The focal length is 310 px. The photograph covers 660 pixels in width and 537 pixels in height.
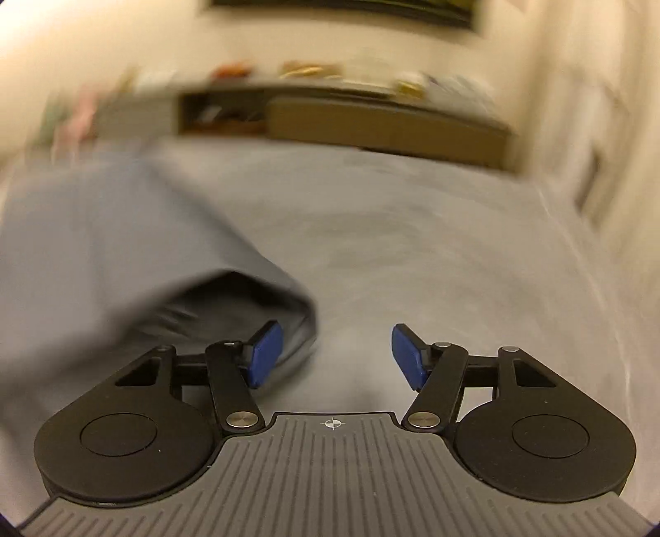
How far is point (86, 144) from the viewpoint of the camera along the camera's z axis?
132.7cm

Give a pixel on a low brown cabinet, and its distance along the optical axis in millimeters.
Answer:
(371, 120), 1175 millimeters

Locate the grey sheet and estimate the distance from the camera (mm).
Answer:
(433, 247), 231 mm

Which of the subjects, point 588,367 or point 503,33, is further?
point 503,33

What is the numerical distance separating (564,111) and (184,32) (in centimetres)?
206.2

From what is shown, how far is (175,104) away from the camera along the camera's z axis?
46.37 inches

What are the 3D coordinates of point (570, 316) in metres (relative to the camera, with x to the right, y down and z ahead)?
(0.165, 0.035, 0.170)

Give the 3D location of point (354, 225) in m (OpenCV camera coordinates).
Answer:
(0.014, -0.033, 0.251)

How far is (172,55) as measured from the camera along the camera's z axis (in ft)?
4.227

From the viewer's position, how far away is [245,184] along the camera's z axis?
0.317 m

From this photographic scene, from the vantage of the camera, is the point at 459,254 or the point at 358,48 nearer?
the point at 459,254

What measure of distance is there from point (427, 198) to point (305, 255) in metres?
0.147

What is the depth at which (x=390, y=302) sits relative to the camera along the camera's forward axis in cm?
18.6

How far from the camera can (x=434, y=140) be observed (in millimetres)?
1214

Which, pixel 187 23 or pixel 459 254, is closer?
pixel 459 254

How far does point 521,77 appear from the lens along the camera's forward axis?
1.243m

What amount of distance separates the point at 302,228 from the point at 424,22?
1.570 metres

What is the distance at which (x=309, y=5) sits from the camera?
3.548ft

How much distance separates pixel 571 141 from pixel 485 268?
1.508 m
